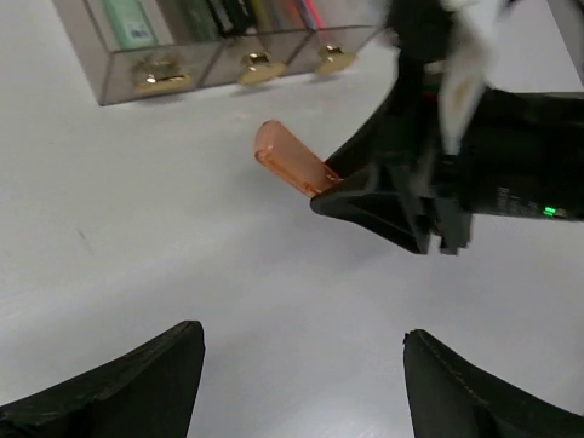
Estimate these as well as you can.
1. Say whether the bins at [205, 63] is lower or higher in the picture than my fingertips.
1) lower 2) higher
2
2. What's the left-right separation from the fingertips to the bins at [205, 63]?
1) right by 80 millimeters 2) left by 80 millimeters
2
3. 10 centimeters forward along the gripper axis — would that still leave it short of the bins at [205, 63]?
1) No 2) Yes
2
